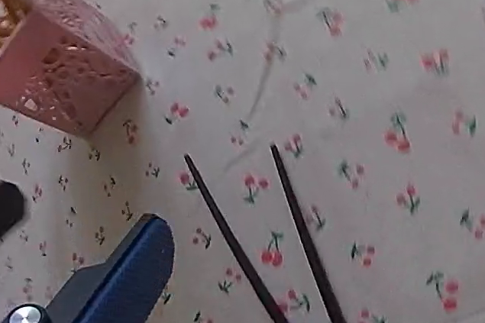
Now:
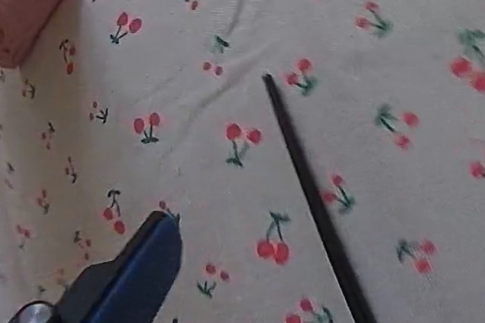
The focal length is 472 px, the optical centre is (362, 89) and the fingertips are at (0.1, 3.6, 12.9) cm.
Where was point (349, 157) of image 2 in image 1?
[322, 195]
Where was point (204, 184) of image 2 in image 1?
[227, 215]
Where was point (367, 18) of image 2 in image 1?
[335, 109]
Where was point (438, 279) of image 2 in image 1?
[376, 271]
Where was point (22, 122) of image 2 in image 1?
[87, 177]
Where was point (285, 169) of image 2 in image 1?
[282, 204]
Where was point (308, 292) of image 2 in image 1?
[293, 285]
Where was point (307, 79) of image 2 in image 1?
[298, 147]
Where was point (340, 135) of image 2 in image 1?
[317, 181]
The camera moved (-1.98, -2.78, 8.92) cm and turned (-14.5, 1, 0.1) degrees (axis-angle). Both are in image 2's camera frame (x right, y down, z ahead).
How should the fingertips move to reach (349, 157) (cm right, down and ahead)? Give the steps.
Same point in image 1: (322, 195)
Lens distortion: small
With the camera's turn undone = (322, 195) rotated by (14.5, -1, -0.1) degrees = (315, 74)
Parallax in y = 74 - 157 = -83 px
Pixels from centre = 74 - 89 = -15 px
Depth = (focal length × move down - pixels from centre × move ahead) / parallax = (472 × (-2.78) - (-15) × 8.92) / (-83) = (-1312.16 - (-133.8)) / (-83) = -1178.36 / (-83) = 14.2 cm
Right of the camera = (x - centre x) × depth / focal length = (349 - 362) × 14.2 / 472 = -0.4 cm
Down from the camera = (y - centre y) × depth / focal length = (157 - 89) × 14.2 / 472 = 2.0 cm
From the fingertips = (right, down, depth) - fingertips = (-0.4, 2.0, 14.2) - (0.1, 3.6, 12.9) = (-0.5, -1.6, 1.3) cm
Would closing now pinch that exact spot? no
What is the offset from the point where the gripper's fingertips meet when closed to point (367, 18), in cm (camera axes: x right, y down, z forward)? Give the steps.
Same point in image 1: (335, 109)
Lens distortion: small
With the camera's turn undone = (335, 109) rotated by (14.5, -1, -0.1) degrees = (326, -12)
Parallax in x = 326 - 367 = -41 px
Pixels from centre = 326 - 362 = -36 px
Depth = (focal length × move right - pixels from centre × move ahead) / parallax = (472 × (-1.98) - (-36) × 8.92) / (-41) = (-934.56 - (-321.12)) / (-41) = -613.44 / (-41) = 15.0 cm
Right of the camera = (x - centre x) × depth / focal length = (367 - 362) × 15.0 / 472 = 0.2 cm
Down from the camera = (y - centre y) × depth / focal length = (18 - 89) × 15.0 / 472 = -2.3 cm
From the fingertips = (right, down, depth) - fingertips = (0.2, -2.3, 15.0) - (0.1, 3.6, 12.9) = (0.1, -5.9, 2.1) cm
Would closing now pinch that exact spot? no
